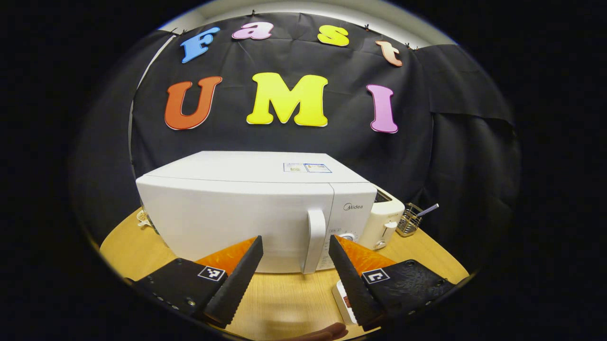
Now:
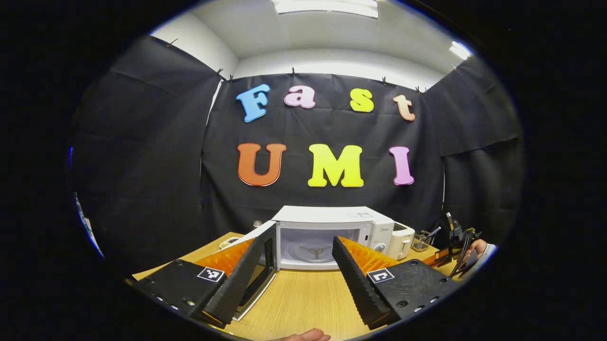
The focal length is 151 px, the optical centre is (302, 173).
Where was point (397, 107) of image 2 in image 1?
[380, 49]
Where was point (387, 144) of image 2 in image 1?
[364, 81]
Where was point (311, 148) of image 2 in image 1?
[255, 77]
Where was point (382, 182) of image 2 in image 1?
[355, 123]
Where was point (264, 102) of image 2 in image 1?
[209, 41]
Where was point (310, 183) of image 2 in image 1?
[250, 119]
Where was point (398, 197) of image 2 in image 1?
[374, 149]
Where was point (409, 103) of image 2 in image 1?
[395, 51]
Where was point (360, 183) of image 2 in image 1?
[322, 123]
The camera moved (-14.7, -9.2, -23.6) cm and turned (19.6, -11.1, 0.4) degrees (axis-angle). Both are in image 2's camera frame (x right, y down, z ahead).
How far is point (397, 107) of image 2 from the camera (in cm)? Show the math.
Same point in image 1: (380, 49)
Lens distortion: too large to triangulate
Depth by eye ≈ 91.0 cm
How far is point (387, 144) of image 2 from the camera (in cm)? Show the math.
Same point in image 1: (364, 81)
Lens distortion: too large to triangulate
Depth by eye ≈ 88.8 cm
